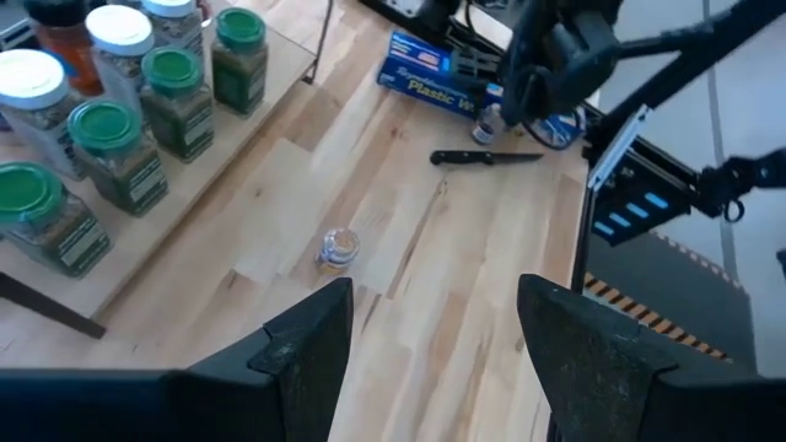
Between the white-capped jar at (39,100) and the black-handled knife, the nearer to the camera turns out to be the white-capped jar.
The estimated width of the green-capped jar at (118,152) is 6 cm.
